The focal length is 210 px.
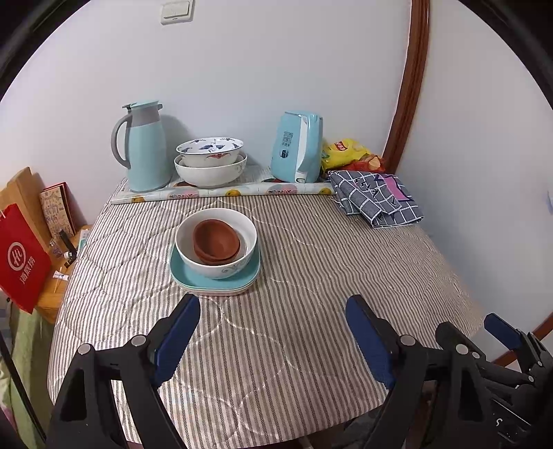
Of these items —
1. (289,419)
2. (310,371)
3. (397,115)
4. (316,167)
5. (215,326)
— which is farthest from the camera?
(397,115)

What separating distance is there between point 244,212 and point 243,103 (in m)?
0.349

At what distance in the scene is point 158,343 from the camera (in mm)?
69

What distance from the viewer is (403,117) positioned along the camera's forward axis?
604 millimetres

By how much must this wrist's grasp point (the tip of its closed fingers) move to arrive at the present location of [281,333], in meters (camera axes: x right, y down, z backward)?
(0.012, 0.100, -0.153)

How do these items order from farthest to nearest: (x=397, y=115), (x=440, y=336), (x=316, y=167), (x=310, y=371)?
(x=397, y=115) > (x=316, y=167) > (x=310, y=371) > (x=440, y=336)

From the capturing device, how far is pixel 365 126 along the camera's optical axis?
0.659 metres

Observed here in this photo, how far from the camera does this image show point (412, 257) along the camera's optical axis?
433 millimetres

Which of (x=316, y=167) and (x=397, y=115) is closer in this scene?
(x=316, y=167)

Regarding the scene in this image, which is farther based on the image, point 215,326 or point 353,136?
point 353,136

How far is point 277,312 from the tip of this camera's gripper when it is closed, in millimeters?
192

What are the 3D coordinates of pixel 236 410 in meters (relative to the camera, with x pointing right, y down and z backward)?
(-0.045, 0.210, -0.195)

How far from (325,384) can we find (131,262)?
38.1 cm

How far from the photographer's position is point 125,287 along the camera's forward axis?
0.968 ft

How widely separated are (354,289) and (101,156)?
2.675 ft

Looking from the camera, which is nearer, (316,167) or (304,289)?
(304,289)

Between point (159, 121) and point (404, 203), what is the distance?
0.726 meters

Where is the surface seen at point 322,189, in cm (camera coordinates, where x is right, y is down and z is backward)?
(13.5, -13.8, -55.7)

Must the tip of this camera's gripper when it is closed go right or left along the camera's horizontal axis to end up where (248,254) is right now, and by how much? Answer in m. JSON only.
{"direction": "left", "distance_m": 0.034}

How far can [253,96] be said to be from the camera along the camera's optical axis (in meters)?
0.527

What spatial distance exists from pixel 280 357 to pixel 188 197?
0.411 meters

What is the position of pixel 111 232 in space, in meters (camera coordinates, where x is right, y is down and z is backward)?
(-0.361, -0.016, -0.376)

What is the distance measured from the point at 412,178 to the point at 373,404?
0.771m

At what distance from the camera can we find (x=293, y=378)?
0.775ft

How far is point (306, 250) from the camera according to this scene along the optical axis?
41.4 centimetres

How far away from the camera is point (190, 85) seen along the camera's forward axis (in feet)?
1.490

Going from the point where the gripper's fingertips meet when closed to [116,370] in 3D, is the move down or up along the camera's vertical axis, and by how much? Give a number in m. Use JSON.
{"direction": "down", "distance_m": 0.016}
